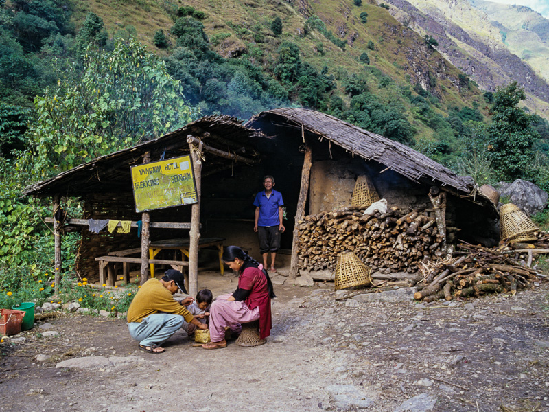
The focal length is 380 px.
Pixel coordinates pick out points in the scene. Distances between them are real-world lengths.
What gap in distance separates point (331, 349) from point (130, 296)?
3345 millimetres

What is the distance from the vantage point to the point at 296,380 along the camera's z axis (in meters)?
3.32

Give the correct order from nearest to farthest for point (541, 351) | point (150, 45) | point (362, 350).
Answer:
point (541, 351) < point (362, 350) < point (150, 45)

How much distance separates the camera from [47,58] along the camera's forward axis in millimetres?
23504

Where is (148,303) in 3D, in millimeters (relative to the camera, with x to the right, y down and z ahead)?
(-1329, 1025, 4024)

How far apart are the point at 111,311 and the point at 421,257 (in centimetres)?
502

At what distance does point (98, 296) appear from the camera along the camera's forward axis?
6068 mm

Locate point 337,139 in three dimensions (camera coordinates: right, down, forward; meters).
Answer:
(1.08, -1.14, 6.67)

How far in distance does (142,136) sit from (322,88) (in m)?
34.9

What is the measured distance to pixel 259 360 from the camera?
383cm

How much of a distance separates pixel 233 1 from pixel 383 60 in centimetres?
3042

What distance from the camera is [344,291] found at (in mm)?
6173

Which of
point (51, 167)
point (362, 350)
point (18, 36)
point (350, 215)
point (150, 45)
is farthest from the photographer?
point (150, 45)

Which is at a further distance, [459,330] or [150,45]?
[150,45]

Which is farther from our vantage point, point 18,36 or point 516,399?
point 18,36

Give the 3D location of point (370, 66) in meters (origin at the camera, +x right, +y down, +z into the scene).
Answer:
(14.63, -21.38, 59.21)

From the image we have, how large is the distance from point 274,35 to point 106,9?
2023 centimetres

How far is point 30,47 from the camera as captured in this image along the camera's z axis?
86.1 ft

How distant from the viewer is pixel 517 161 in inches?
706

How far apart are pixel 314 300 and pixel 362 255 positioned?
126 centimetres

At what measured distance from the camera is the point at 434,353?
3545 millimetres

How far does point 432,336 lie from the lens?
399 centimetres

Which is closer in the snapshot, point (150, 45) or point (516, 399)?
point (516, 399)
